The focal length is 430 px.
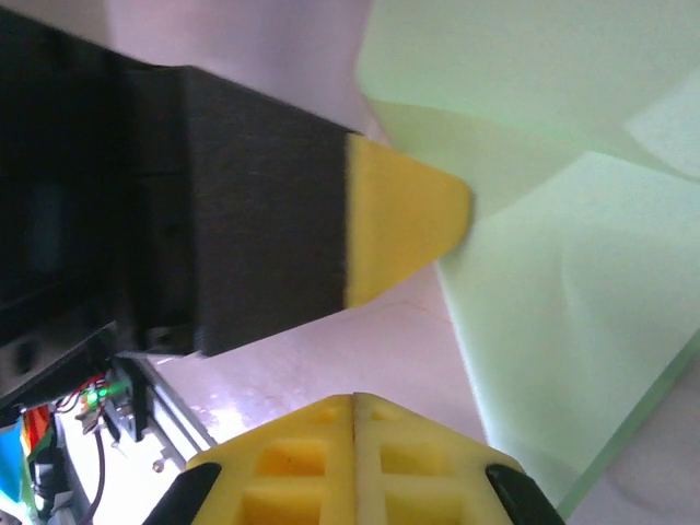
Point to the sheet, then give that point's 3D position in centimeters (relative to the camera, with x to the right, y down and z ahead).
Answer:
(569, 284), at (5.0, 0.5, 9.6)

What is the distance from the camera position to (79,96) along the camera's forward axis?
0.254 ft

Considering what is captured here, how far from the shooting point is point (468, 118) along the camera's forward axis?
0.344 feet

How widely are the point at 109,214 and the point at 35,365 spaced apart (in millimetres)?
32

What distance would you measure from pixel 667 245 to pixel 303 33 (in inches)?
4.67

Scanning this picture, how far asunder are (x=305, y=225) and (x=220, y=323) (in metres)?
0.028

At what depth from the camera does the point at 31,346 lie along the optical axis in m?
0.079

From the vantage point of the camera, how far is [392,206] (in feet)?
0.292

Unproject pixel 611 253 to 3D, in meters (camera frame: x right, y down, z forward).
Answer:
(0.055, -0.002, 0.089)

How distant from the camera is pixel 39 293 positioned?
0.251 feet

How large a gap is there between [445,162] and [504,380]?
0.192ft

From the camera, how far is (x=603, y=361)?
0.307ft

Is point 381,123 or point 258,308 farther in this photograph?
point 381,123

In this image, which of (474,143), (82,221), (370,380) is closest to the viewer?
(82,221)

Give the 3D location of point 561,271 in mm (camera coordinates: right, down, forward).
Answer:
(48, 2, 96)

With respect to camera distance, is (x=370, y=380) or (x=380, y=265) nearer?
(x=380, y=265)

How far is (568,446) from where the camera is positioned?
0.338ft

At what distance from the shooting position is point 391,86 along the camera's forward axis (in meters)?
0.119
